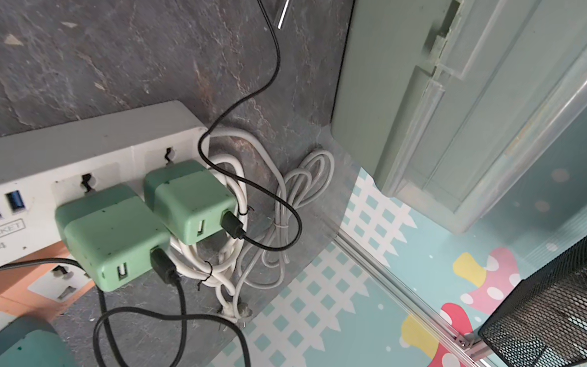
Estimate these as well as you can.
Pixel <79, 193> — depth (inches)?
7.5 in
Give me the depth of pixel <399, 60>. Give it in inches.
12.1 in
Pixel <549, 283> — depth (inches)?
14.5 in
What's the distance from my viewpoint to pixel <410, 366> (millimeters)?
735 mm
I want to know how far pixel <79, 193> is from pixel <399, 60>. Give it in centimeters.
26.8 cm
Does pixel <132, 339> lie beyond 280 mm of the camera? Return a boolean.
true
